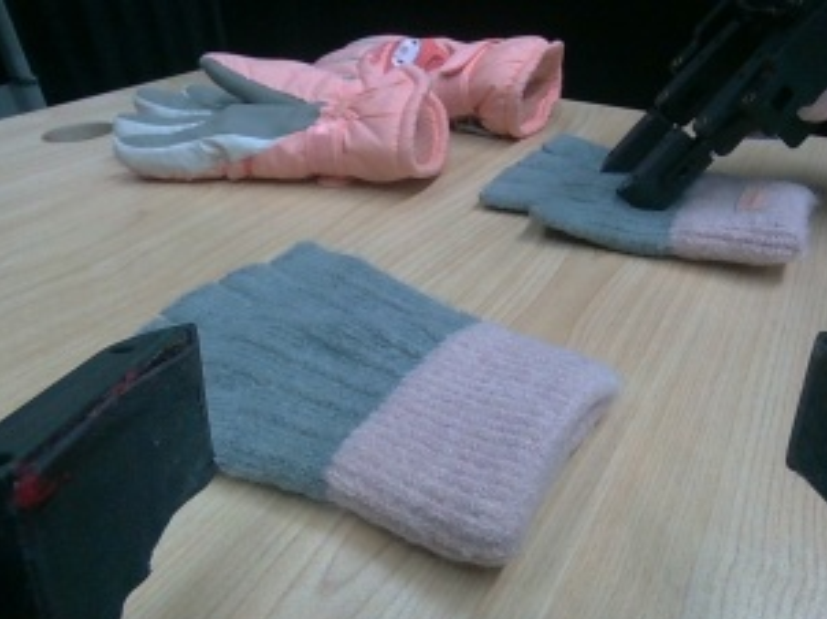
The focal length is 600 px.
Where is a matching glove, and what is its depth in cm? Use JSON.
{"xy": [735, 220], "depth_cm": 26.5}
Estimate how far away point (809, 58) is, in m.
0.236
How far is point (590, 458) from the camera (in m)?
0.172
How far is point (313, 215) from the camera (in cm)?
30.9
